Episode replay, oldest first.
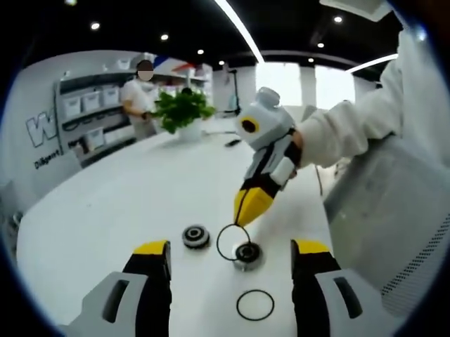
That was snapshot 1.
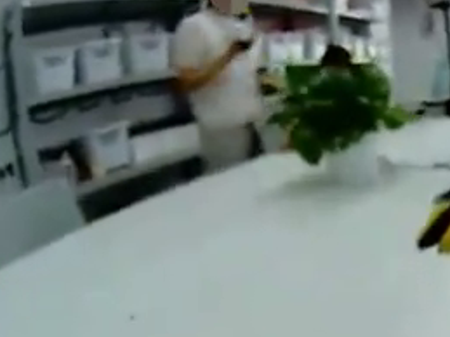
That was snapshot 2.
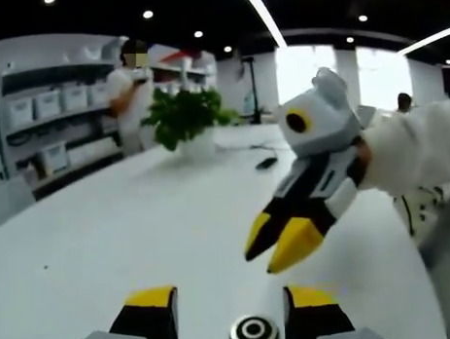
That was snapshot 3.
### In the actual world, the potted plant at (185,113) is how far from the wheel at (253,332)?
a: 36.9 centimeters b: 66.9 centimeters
b

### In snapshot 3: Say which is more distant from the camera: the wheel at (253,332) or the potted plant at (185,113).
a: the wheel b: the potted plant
b

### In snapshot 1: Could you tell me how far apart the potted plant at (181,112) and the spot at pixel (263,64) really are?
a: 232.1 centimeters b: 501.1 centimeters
b

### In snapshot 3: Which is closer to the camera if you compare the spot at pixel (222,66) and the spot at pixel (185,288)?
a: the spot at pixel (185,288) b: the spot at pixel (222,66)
a

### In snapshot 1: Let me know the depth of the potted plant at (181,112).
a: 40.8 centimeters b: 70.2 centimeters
b

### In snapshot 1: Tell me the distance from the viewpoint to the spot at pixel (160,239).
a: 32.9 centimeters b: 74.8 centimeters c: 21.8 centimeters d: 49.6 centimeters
c

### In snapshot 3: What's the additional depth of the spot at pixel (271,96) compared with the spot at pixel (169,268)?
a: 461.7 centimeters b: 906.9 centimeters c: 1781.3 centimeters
a

